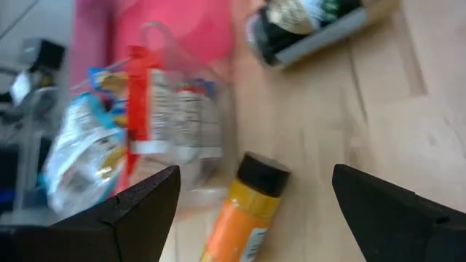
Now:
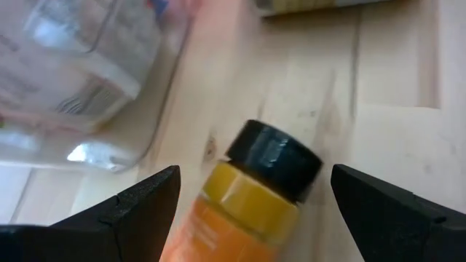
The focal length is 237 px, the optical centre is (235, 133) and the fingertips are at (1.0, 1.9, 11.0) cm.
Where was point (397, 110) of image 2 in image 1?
[397, 105]
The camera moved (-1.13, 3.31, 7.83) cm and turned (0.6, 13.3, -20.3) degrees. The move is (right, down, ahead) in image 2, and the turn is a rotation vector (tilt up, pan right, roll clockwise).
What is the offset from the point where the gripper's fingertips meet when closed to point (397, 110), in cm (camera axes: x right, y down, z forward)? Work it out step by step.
In image 1: (397, 105)
Lens distortion: small
Without the rotation = (397, 105) rotated by (-0.6, -13.3, 20.3) degrees = (326, 153)
Shift in x = 326 - 397 = -71 px
Pixels from centre = 326 - 235 = 91 px
Depth = (focal length * move right - pixels from centre * move ahead) / shift = (237 * (-1.13) - 91 * 7.83) / (-71) = (-267.81 - 712.53) / (-71) = -980.34 / (-71) = 13.8 cm
Right of the camera ≈ 9.6 cm
Down from the camera ≈ -1.3 cm
From the fingertips = (right, down, depth) - fingertips = (9.6, -1.3, 13.8) - (1.0, 1.9, 11.0) = (8.6, -3.2, 2.8) cm
Would the fingertips close on that exact spot? no
